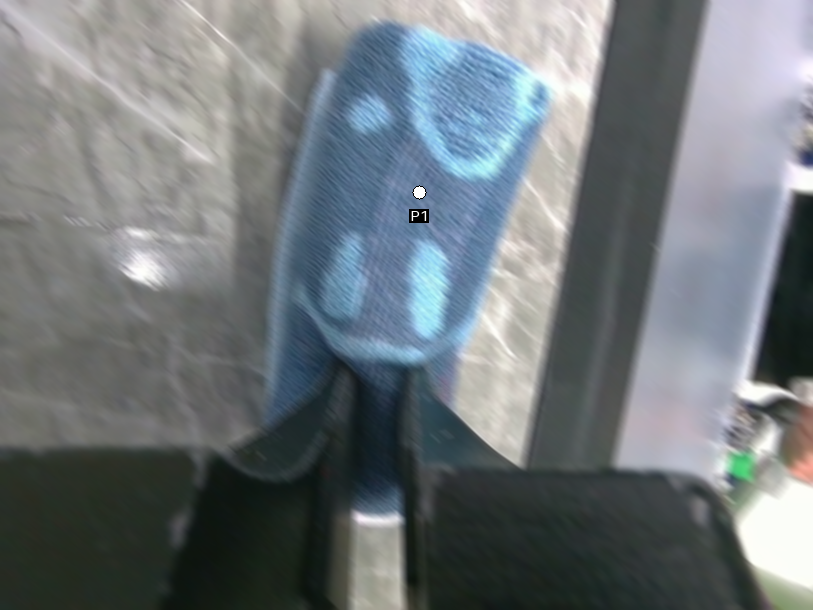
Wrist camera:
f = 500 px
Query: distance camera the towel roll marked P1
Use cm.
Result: 11.3cm.
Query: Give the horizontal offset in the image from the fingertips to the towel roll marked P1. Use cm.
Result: Right: 0.9cm.
